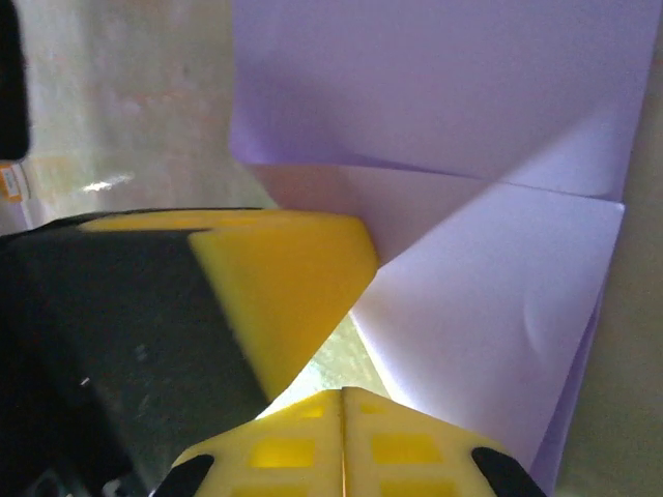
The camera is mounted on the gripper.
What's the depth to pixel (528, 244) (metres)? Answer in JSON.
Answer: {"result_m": 0.073}
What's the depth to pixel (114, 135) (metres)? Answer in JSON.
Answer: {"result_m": 0.201}
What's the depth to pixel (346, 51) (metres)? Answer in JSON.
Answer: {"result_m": 0.089}
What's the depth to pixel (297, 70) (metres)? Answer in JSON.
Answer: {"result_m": 0.101}
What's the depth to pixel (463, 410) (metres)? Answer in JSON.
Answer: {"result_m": 0.094}
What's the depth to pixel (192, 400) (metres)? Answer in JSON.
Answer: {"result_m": 0.075}
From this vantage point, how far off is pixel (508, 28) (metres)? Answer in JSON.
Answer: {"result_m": 0.065}
